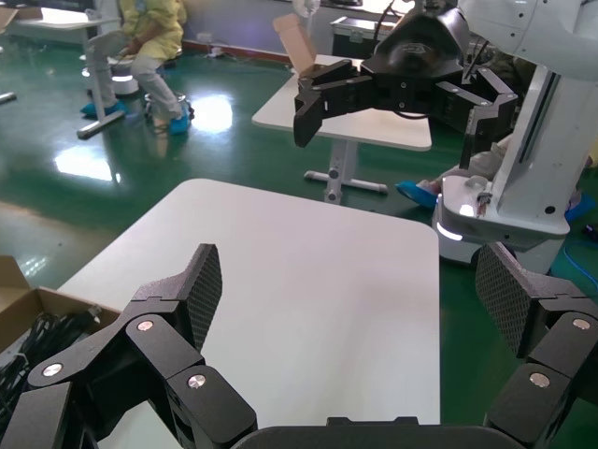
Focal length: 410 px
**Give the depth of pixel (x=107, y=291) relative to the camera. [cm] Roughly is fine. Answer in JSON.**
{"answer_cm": 64}

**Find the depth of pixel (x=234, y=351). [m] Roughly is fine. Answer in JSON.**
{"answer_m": 0.57}

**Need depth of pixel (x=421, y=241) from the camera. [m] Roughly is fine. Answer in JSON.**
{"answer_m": 0.81}

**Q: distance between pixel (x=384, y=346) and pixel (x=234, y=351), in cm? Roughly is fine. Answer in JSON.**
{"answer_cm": 22}

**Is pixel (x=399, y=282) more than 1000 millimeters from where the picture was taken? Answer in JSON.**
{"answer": false}

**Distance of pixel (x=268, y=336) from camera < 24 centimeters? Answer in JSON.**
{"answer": false}

